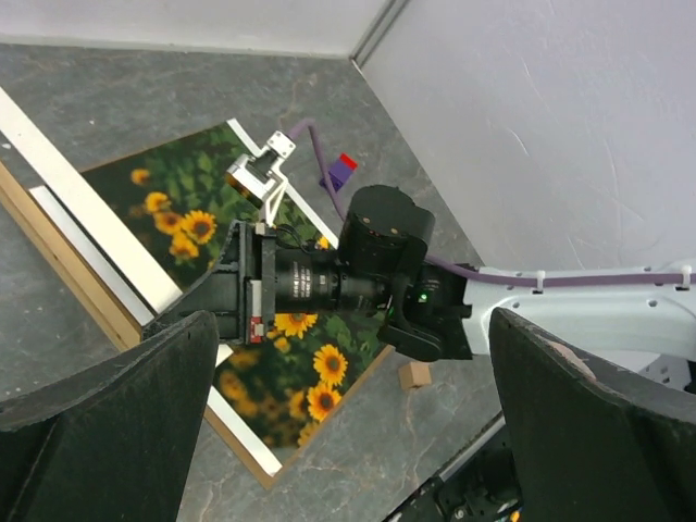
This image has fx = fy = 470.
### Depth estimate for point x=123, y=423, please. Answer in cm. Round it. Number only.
9

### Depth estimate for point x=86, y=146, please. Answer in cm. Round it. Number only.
56

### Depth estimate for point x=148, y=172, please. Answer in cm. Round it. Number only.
58

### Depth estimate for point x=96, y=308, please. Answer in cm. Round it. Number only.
47

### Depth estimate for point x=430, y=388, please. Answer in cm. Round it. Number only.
65

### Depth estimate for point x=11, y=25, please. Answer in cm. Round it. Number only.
57

